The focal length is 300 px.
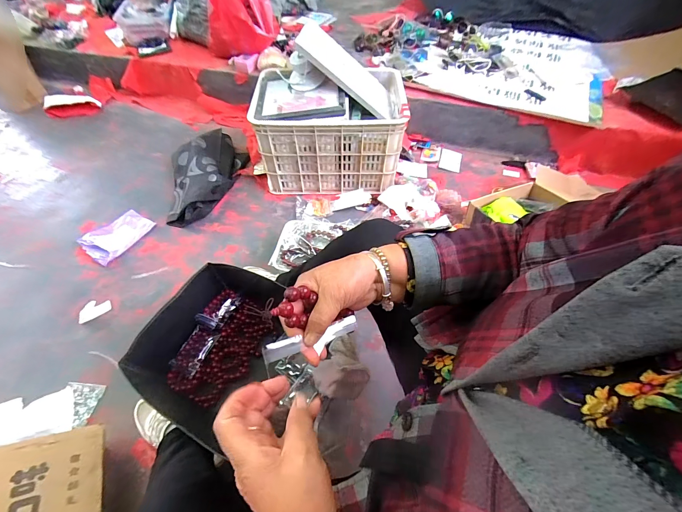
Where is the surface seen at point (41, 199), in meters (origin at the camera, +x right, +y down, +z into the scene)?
(-1.192, -0.225, 1.176)

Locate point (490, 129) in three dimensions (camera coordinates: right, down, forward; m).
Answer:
(0.615, -0.521, 1.212)

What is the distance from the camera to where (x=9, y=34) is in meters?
1.419

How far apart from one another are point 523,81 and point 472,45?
1.007 feet

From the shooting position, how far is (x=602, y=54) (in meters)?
1.334

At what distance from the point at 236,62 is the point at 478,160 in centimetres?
118.3

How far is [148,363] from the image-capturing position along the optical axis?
0.684 metres

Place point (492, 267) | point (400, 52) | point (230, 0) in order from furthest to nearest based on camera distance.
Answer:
point (400, 52), point (230, 0), point (492, 267)

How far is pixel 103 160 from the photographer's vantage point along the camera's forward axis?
4.272ft

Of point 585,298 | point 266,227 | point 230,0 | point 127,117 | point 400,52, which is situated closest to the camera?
point 585,298

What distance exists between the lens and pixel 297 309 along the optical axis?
0.308m

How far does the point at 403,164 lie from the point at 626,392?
116.8 centimetres

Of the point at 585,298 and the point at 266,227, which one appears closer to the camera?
the point at 585,298

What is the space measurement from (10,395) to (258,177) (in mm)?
948

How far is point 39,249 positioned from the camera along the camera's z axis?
1053mm

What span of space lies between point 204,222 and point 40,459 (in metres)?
0.739

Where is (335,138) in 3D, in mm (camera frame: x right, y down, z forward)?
(-18, -380, 956)

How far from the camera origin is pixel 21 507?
1.563 ft

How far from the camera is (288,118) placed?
2.964ft

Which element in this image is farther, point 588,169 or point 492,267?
point 588,169

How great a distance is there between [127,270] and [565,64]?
6.322 feet

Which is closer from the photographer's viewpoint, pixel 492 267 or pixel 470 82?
pixel 492 267

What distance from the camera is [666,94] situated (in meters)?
1.130
